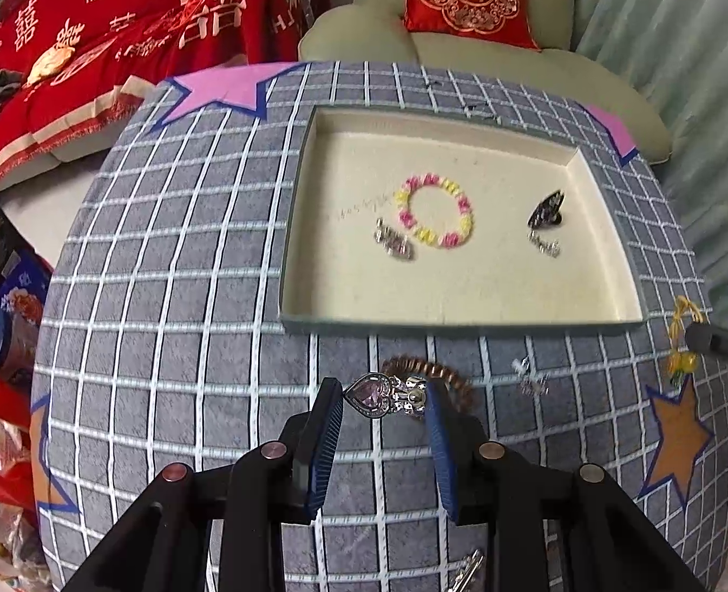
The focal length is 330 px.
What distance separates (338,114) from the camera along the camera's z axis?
0.283 m

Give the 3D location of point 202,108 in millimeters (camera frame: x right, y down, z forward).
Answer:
(-196, -224, 321)

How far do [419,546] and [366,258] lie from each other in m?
0.204

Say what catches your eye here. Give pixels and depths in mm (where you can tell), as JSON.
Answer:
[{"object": "silver earring", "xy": [530, 378], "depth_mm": 216}, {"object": "metal clip", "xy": [459, 590]}, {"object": "pink stone", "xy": [384, 401], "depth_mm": 126}, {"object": "silver pendant", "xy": [394, 243], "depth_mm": 248}, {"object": "cream tray", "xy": [461, 320]}, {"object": "brown coil hair tie", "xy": [434, 373]}]

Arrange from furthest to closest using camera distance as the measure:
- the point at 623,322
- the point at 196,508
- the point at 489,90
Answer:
the point at 489,90 → the point at 623,322 → the point at 196,508

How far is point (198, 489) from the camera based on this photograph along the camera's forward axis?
6.8 centimetres

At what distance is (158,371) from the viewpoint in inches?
7.95

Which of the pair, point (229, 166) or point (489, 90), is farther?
point (489, 90)

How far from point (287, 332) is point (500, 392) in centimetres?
15.2

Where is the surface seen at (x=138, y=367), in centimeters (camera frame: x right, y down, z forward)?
(-16.6, 5.1, 20.0)

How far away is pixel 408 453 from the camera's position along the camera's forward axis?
0.632 feet

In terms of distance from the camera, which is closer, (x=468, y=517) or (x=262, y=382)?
(x=468, y=517)

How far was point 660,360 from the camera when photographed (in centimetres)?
22.7

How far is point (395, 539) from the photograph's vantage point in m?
0.169

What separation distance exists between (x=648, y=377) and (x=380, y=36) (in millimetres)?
744

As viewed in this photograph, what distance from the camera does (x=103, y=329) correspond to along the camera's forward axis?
209 millimetres

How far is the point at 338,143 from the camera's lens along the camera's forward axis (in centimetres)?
29.5

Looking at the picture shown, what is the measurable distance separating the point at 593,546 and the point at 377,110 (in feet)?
1.083
